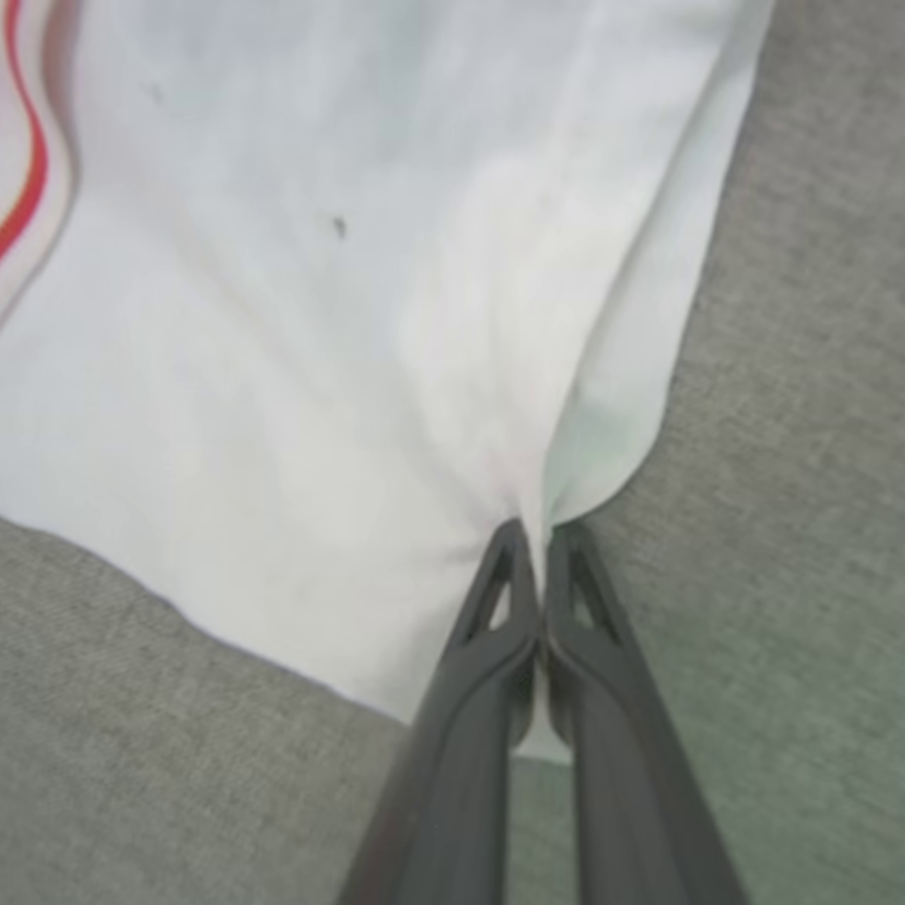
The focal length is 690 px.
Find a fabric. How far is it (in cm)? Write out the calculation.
Position in the image: (375, 262)
Endpoints: (78, 177), (665, 389)
Apparent span = sqrt((665 - 78)^2 + (389 - 177)^2) = 624 px
Physical span ≈ 9.7 cm
Depth = focal length * physical span / apparent span = 690 * 9.7 / 624 = 10.7 cm
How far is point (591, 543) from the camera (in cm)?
9.4
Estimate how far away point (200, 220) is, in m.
0.105
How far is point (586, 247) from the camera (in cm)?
10.0
